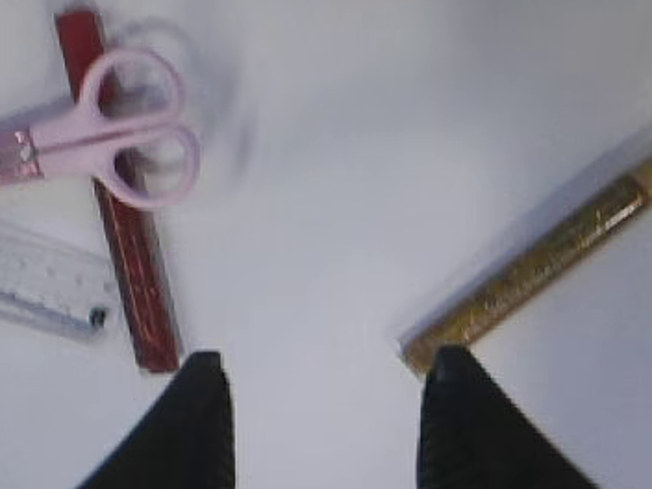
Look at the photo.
Prompt: Are the camera and the spot at pixel [562, 25] less than 70 cm apart?
Response: Yep

Prompt: So how far away from us is the spot at pixel [173, 149] in this picture? Tell me briefly.
Response: Approximately 31 cm.

Prompt: So how far away from us is the spot at pixel [580, 421] in this picture? Answer in a sentence.
Response: The camera is 32 cm from the spot at pixel [580, 421].

